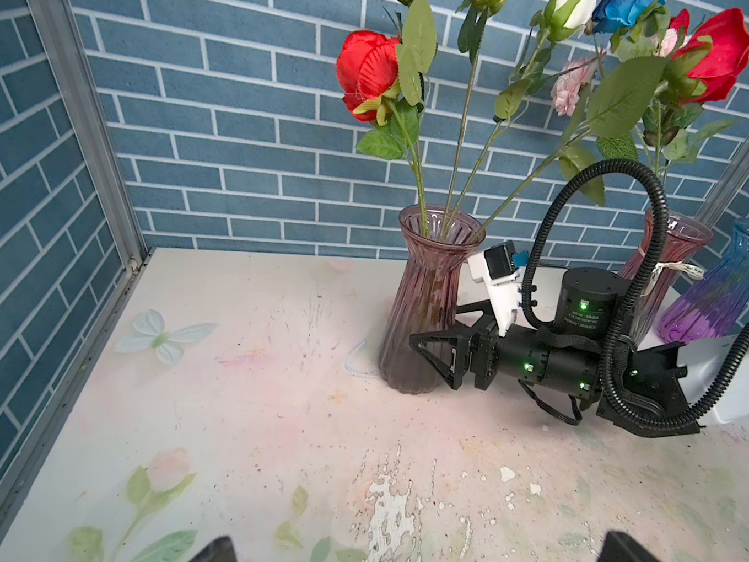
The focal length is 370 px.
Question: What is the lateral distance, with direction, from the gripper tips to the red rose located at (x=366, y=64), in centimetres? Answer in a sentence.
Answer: Lining my fingers up with the red rose located at (x=366, y=64) takes a sideways move of 4.6 centimetres to the left.

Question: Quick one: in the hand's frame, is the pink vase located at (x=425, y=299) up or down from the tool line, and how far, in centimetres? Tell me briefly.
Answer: Go 7.0 centimetres down.

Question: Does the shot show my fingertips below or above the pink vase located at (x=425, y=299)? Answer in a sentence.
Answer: In the shot, the fingertips are below the pink vase located at (x=425, y=299).

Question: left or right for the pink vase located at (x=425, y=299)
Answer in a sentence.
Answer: Relative to the end effector, the pink vase located at (x=425, y=299) falls on the right.

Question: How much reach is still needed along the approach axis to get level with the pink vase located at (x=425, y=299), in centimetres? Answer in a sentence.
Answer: Counting only the direction the gripper points, the pink vase located at (x=425, y=299) is ahead of the jaw tips by 34.0 centimetres.

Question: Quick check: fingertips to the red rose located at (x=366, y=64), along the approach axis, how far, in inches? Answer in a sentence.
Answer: Measured along the approach axis, the fingertips are short of the red rose located at (x=366, y=64) by 15.5 inches.

